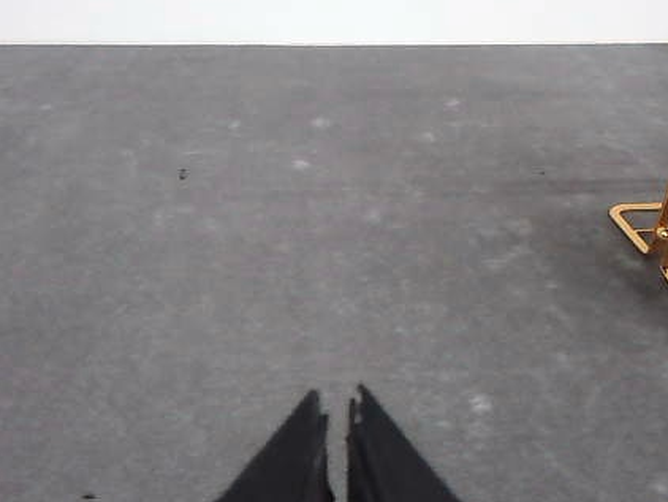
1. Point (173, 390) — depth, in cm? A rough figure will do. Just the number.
30
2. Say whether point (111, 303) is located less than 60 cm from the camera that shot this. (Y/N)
Y
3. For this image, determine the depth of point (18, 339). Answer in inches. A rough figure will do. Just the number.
13
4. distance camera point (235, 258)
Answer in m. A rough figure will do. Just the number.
0.39
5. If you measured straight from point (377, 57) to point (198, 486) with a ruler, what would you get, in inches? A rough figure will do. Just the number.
20
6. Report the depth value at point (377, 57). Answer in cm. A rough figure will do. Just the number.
69
